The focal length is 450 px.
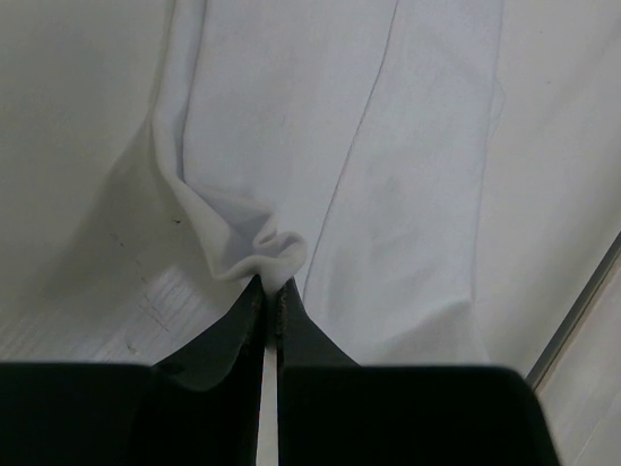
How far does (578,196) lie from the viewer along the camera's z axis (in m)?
0.319

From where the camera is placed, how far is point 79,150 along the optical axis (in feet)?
0.455

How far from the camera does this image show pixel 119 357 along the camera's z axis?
0.162 meters

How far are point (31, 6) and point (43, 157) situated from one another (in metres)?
0.043

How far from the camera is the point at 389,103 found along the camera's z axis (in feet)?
0.638

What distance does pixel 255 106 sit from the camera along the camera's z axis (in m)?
0.158

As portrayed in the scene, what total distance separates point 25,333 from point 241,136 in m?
0.099

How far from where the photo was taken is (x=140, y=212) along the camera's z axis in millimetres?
154

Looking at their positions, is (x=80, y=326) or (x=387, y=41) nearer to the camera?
(x=80, y=326)

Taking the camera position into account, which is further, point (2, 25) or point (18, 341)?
point (18, 341)

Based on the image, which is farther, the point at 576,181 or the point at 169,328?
the point at 576,181

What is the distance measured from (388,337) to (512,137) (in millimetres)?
141

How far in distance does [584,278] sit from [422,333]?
0.210m

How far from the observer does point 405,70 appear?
0.196 meters

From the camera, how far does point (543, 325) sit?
33.8 cm

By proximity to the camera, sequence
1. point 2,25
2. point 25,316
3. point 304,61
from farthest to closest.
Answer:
point 304,61, point 25,316, point 2,25

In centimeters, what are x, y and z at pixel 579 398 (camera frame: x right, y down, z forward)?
(23.3, 14.4, 39.2)

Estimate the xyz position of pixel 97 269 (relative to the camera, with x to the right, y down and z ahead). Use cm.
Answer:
(-7.4, 1.3, 15.0)

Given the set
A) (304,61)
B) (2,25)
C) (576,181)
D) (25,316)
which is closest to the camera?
(2,25)

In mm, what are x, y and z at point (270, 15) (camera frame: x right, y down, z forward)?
(-14, -77, 155)

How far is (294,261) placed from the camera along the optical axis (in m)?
0.141

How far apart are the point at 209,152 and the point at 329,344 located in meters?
0.089
